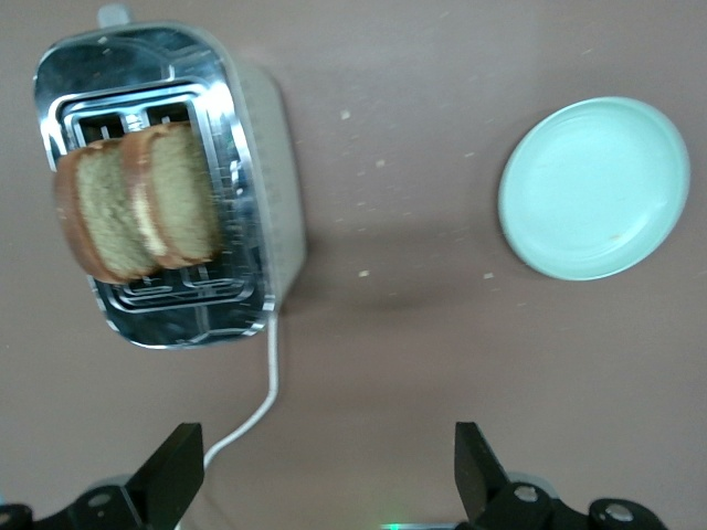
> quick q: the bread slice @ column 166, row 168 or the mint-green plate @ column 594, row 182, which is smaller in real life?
The bread slice.
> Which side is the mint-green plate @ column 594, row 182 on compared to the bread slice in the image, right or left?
Right.
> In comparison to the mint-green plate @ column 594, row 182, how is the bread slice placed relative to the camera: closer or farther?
Closer.
